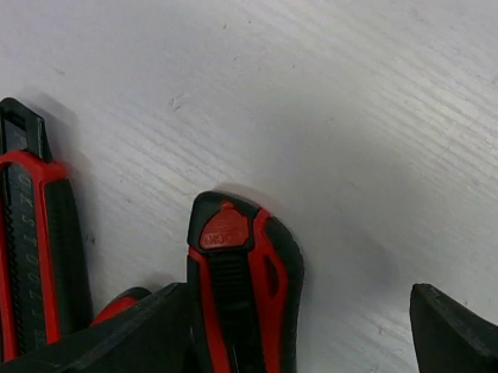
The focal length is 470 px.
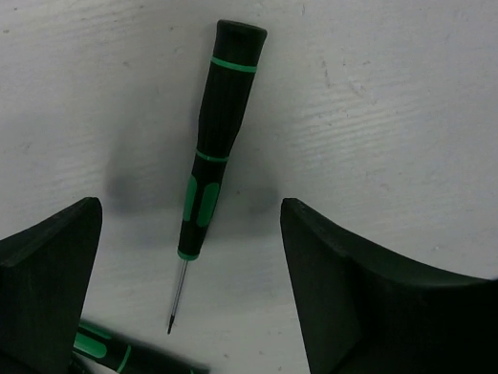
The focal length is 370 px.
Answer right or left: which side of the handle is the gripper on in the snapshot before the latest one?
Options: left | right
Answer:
right
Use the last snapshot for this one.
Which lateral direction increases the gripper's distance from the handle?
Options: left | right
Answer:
right
